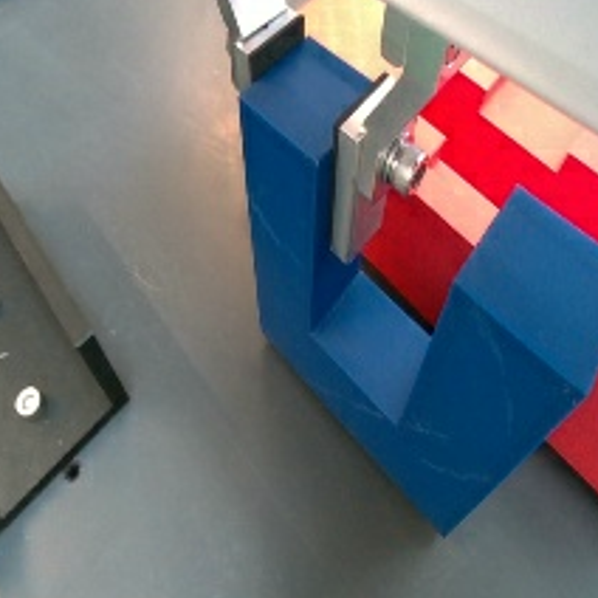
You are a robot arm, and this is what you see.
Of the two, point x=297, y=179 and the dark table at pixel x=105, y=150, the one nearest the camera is point x=297, y=179.
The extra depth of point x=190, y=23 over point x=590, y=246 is 0.20 meters.
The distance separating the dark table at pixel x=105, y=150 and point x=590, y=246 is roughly 0.24 meters.
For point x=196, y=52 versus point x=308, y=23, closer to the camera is point x=308, y=23.
